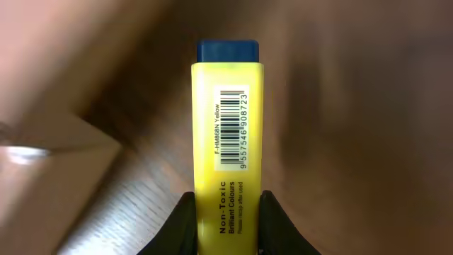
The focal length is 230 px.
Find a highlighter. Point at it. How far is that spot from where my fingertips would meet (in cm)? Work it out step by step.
Where the fingertips would meet: at (223, 210), depth ≈ 9.5 cm
Highlighter: at (227, 68), depth ≈ 7.3 cm
Forward = object depth - fingertip depth = 7.3 - 9.5 = -2.2 cm
Right of the fingertips ≈ 0.1 cm
Down from the fingertips ≈ -5.3 cm
Distance = √(forward² + right² + down²) = √((-2.2)² + 0.1² + (-5.3)²) = 5.7 cm
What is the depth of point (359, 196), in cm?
20.2
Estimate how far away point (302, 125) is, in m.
0.201
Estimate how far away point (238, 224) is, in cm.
7.9
